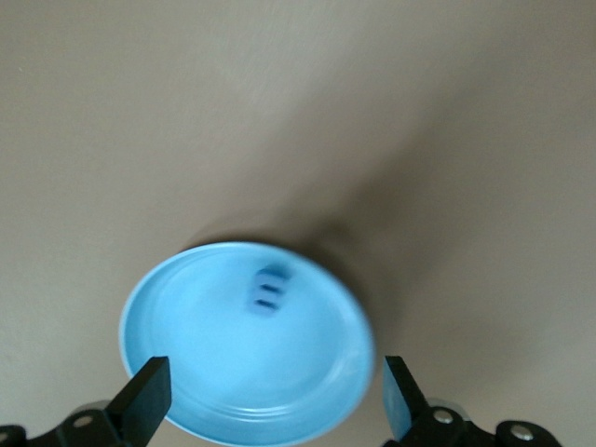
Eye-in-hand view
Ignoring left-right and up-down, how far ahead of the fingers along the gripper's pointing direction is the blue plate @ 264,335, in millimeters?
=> Looks like 134 mm.
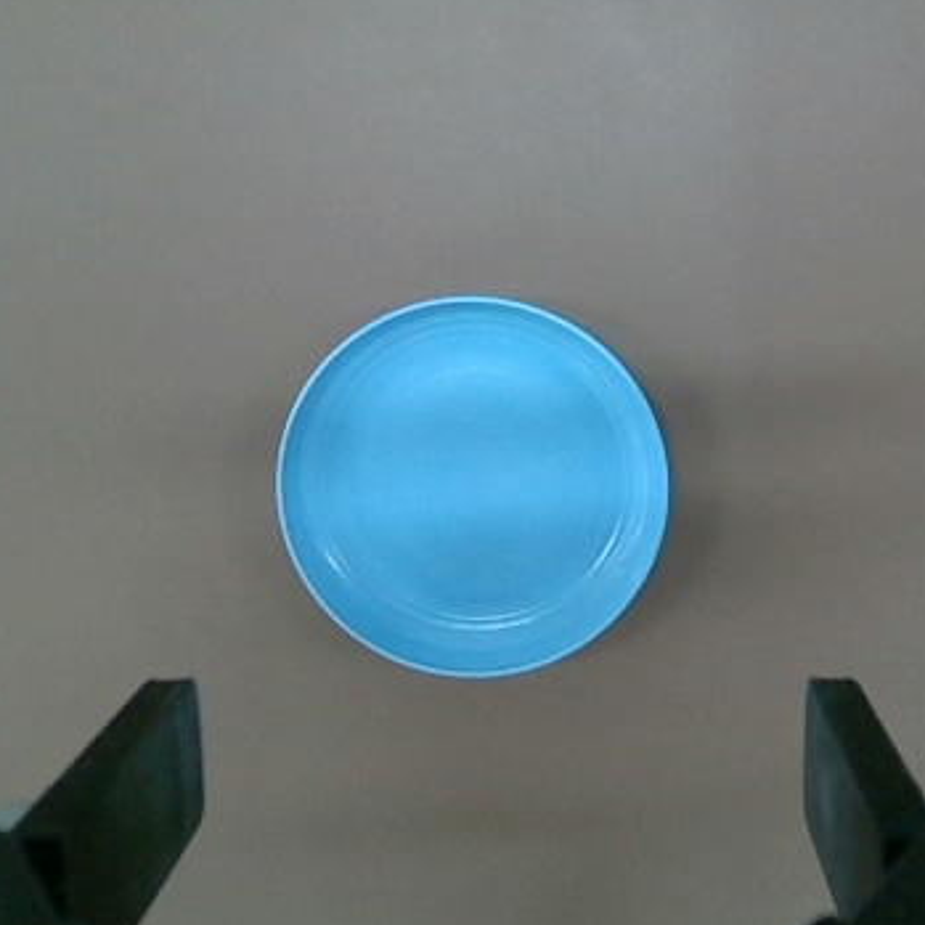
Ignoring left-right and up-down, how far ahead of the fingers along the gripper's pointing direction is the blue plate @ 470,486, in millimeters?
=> Looks like 370 mm.
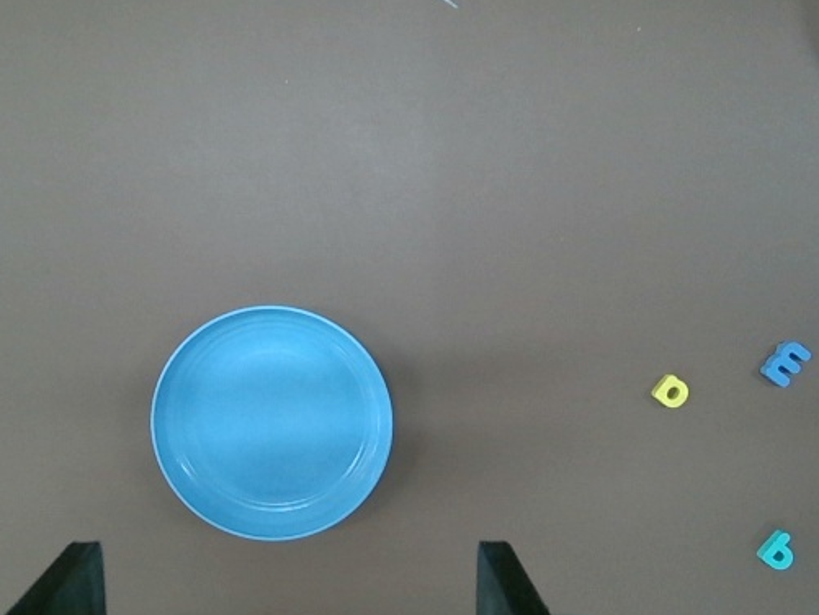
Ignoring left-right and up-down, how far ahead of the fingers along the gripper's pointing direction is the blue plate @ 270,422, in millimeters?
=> Looks like 370 mm.
